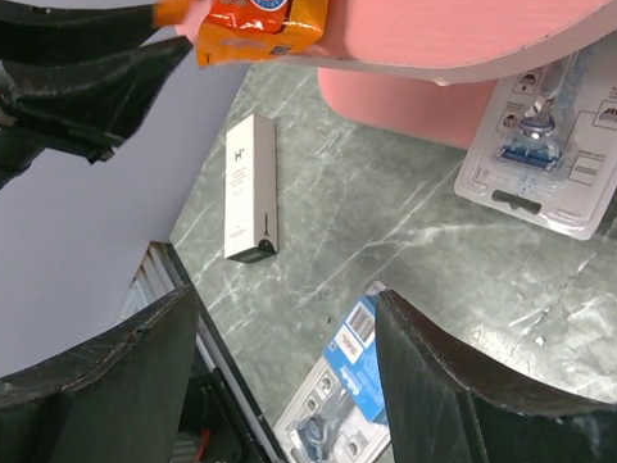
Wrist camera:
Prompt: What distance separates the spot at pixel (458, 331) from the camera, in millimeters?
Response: 382 mm

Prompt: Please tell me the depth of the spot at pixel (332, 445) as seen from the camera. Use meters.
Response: 0.450 m

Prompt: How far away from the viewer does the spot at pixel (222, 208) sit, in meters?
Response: 0.670 m

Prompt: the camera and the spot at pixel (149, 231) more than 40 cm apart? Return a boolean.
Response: true

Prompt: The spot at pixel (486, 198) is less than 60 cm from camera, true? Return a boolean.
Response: true

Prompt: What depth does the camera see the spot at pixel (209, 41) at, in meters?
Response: 0.259 m

